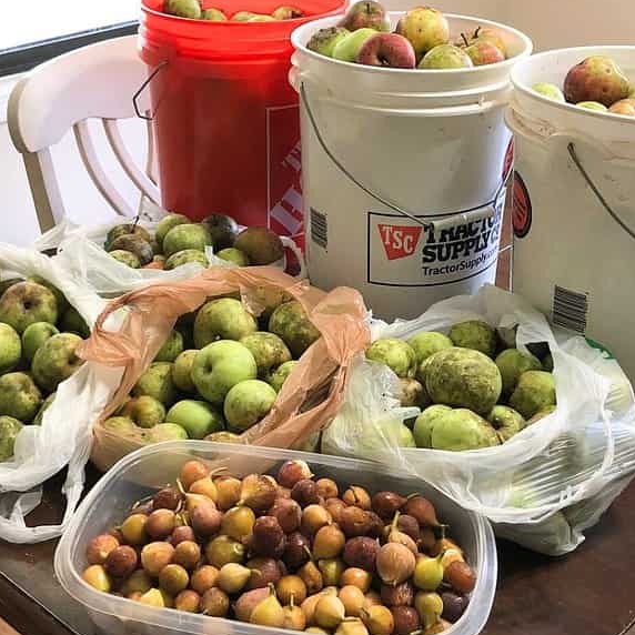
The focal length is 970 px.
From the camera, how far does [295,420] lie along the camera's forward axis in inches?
34.3

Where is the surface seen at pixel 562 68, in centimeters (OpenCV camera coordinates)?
(27, -27, 108)

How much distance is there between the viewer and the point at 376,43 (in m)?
1.03

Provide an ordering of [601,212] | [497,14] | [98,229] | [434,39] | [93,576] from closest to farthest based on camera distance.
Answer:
[93,576] < [601,212] < [434,39] < [98,229] < [497,14]

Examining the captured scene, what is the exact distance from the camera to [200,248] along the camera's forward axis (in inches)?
46.4

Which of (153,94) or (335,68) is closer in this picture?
(335,68)

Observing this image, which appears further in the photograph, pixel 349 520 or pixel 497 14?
pixel 497 14

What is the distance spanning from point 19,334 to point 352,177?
0.39m

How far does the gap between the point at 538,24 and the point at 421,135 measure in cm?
242

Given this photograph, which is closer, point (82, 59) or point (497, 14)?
point (82, 59)

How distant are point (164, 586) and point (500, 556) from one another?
11.3 inches

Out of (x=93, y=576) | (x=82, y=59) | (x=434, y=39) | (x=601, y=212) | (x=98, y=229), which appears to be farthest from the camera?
(x=82, y=59)

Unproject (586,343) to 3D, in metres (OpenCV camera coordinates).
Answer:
(0.26, 0.03, 0.94)

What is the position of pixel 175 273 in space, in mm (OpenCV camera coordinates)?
(-156, -48, 1076)

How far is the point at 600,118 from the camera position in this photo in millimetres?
869

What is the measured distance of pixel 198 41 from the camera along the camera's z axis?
48.9 inches

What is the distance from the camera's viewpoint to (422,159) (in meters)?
1.03

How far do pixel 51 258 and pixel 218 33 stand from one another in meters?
0.35

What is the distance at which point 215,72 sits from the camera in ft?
4.12

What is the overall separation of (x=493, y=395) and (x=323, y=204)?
342mm

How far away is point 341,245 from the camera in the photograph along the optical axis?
1.11 m

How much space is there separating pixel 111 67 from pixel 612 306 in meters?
0.99

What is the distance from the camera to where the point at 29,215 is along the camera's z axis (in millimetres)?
2253
